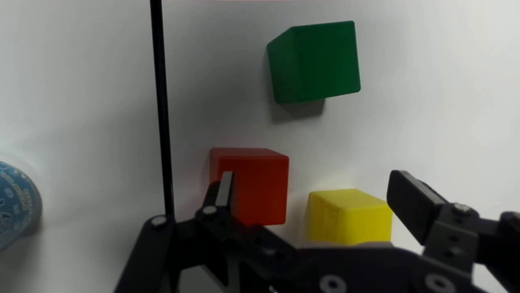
check: width of the green block @ (313,51) < 16 cm?
=> yep
